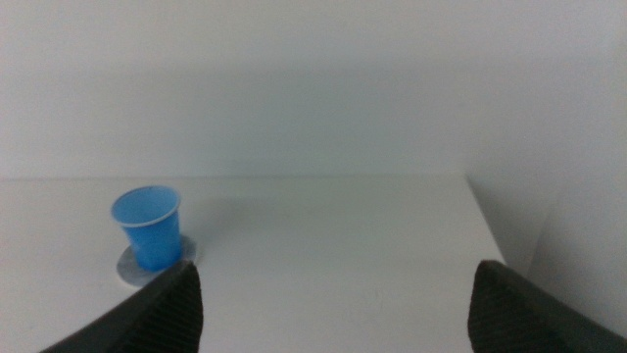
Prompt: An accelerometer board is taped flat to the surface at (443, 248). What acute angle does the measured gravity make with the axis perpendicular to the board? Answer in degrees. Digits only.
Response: 0

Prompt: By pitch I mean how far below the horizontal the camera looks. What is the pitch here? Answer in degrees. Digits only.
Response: 32

